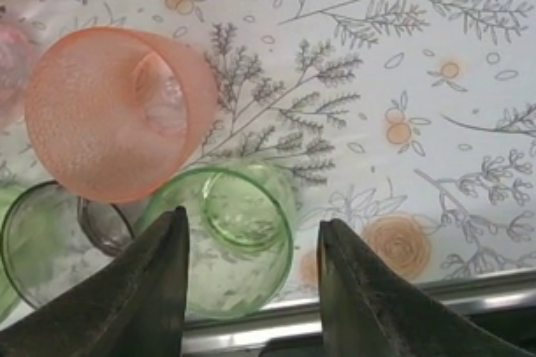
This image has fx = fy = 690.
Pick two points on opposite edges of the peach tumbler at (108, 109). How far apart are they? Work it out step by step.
Real size ≈ 7.9 cm
Endpoints: (32, 75), (194, 148)
Apparent size = √((194 - 32)² + (148 - 75)²) = 178 px
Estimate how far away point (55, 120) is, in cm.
32.5
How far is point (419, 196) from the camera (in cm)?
37.9
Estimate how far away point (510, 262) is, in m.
0.376
